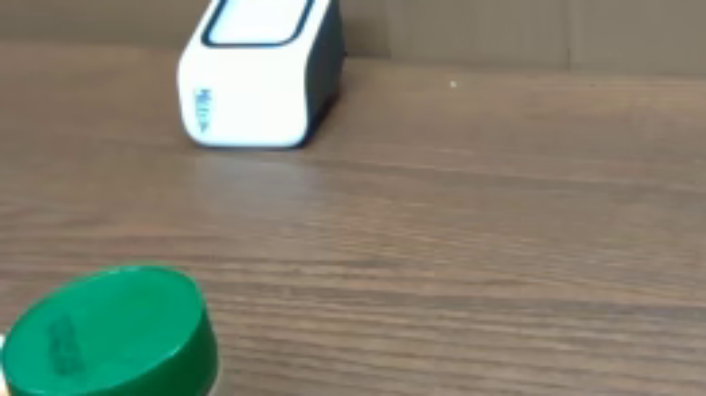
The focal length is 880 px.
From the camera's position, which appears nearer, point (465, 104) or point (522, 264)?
point (522, 264)

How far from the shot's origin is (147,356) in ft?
0.926

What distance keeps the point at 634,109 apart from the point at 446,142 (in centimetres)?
12.6

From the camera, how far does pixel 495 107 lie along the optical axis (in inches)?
23.41

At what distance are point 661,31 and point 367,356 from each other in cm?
33.8

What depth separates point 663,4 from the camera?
57.9 cm

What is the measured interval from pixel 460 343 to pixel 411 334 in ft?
0.077

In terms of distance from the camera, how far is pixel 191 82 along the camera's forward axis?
579mm

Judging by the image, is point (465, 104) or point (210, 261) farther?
point (465, 104)

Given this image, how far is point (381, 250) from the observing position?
46.5 centimetres

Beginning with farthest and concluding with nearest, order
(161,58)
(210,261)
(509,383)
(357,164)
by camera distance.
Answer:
(161,58), (357,164), (210,261), (509,383)

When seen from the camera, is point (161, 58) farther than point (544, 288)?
Yes

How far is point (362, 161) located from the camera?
0.555 metres

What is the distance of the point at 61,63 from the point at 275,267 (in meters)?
0.423

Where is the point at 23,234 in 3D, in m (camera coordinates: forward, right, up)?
(0.534, -0.190, -0.020)

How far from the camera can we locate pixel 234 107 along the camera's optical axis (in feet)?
1.890

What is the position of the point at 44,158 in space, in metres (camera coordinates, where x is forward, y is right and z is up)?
(0.625, -0.210, 0.029)

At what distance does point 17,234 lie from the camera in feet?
1.756

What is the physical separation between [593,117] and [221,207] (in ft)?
0.795

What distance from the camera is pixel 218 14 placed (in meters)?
0.606

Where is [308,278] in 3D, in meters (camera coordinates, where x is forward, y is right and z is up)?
(0.455, -0.021, -0.039)

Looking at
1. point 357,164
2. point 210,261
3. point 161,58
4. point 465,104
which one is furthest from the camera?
point 161,58

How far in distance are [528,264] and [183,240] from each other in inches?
7.61
